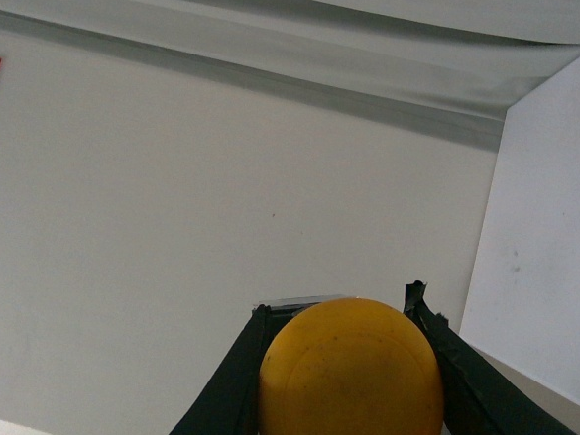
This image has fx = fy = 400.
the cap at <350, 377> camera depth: 7.4 cm
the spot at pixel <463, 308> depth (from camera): 78.4 cm
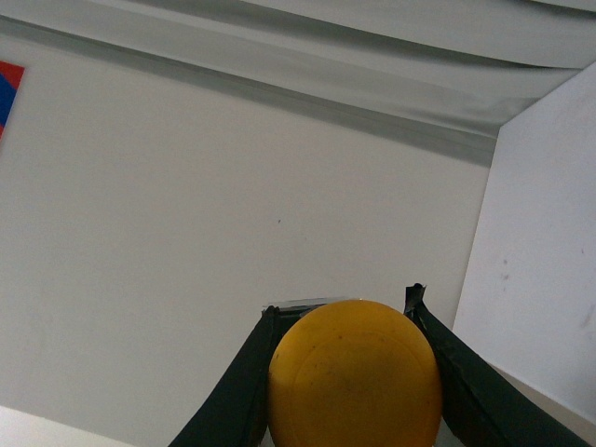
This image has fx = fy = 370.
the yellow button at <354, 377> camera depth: 7.4 cm
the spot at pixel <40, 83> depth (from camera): 81.8 cm
